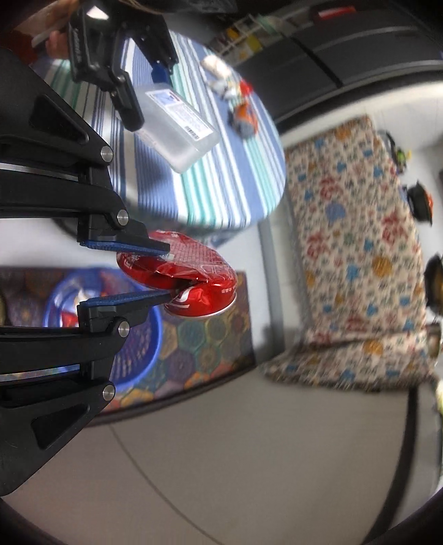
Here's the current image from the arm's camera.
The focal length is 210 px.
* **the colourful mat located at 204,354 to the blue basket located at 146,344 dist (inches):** 16
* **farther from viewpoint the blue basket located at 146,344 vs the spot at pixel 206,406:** spot at pixel 206,406
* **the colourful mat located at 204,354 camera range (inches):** 31
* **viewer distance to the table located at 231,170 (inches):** 13
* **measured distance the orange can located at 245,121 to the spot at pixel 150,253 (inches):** 15
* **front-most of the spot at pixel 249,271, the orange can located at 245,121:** orange can located at 245,121
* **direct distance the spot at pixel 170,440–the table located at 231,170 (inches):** 23
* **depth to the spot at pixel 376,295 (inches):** 25
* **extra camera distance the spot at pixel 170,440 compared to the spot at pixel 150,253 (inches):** 10
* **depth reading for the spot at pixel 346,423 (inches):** 12
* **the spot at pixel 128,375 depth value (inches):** 15
